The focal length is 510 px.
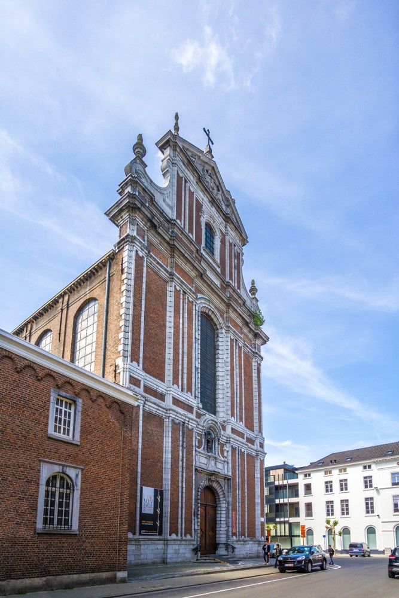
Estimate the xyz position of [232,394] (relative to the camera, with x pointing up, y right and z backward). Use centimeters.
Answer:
(-619, 216, -3272)

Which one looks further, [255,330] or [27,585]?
[255,330]

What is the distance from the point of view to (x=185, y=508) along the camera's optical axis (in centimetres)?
2450

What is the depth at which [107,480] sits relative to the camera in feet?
54.1

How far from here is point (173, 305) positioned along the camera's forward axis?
89.0 feet

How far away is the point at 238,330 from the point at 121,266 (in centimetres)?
1332

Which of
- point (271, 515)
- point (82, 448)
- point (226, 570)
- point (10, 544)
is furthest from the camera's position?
point (271, 515)

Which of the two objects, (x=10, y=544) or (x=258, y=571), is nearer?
(x=10, y=544)

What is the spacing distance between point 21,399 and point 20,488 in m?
2.34

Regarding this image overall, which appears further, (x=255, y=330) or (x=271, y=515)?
(x=271, y=515)

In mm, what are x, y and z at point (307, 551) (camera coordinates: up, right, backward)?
(-11980, 5132, -24047)

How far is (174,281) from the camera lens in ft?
91.1

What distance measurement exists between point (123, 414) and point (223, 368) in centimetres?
1484

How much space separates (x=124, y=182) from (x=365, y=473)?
51284 millimetres

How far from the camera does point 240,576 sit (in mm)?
20281

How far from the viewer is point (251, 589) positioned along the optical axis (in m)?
15.3

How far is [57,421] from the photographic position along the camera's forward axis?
50.0 feet

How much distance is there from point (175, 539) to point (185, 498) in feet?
6.83

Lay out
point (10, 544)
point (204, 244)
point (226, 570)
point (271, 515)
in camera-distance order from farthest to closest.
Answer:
point (271, 515)
point (204, 244)
point (226, 570)
point (10, 544)

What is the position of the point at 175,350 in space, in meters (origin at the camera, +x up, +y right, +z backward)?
(-2.68, -1.25, -26.56)

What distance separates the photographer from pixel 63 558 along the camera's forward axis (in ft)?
46.3

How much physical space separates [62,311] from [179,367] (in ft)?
27.0

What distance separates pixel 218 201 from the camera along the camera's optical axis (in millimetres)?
36375
